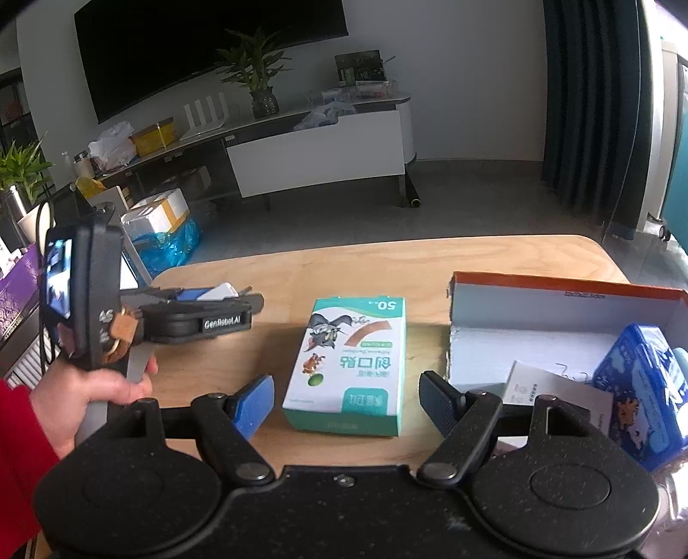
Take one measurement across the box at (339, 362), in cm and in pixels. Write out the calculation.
Real size: about 6.8 cm
Edges: (295, 360), (404, 367)
Size in the image = sqrt((404 - 295)^2 + (367 - 360)^2) = 109 px
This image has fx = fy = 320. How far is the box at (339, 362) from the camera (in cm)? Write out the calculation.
Distance = focal length * real size / size in the image = 320 * 6.8 / 109 = 20.0 cm
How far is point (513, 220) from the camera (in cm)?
103.2
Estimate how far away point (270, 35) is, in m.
0.906
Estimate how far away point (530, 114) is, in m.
1.108
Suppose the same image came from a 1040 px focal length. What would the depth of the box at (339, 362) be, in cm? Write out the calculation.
Distance = focal length * real size / size in the image = 1040 * 6.8 / 109 = 64.9 cm
